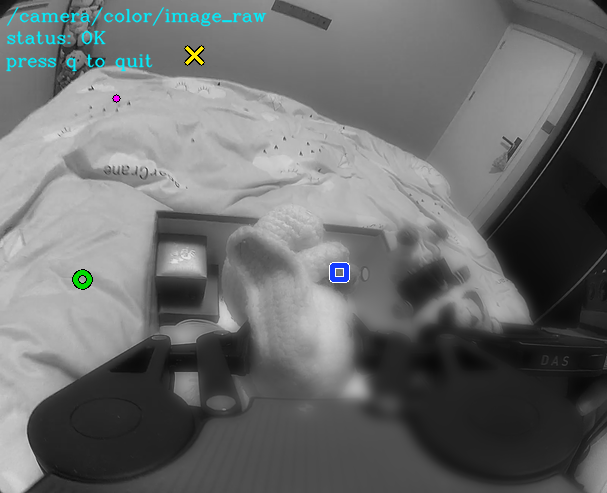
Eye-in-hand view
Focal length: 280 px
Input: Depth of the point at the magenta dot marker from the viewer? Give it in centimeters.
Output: 60.3 centimetres.
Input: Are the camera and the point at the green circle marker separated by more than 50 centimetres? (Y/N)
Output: N.
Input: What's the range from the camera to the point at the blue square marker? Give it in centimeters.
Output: 12.7 centimetres.
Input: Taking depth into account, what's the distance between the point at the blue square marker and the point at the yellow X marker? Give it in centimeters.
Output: 202.6 centimetres.
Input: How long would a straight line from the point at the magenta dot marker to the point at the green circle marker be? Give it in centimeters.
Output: 68.7 centimetres.
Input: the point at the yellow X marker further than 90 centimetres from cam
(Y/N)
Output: Y.
